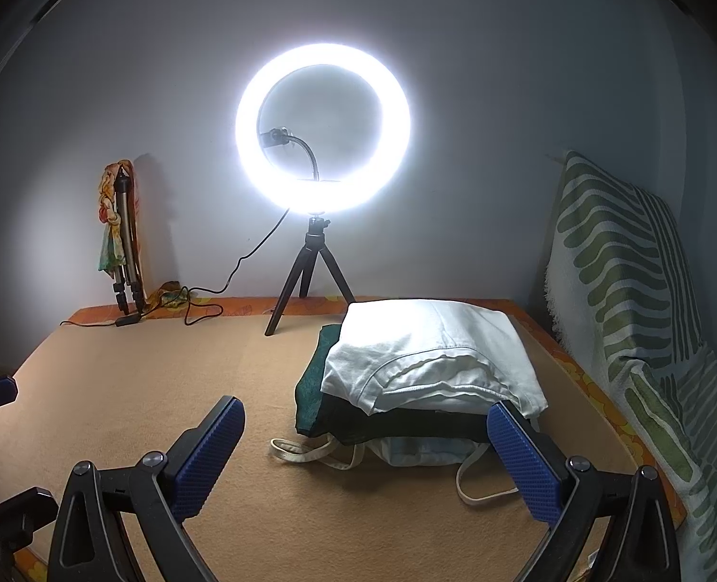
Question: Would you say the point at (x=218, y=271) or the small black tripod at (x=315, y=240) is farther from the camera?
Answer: point at (x=218, y=271)

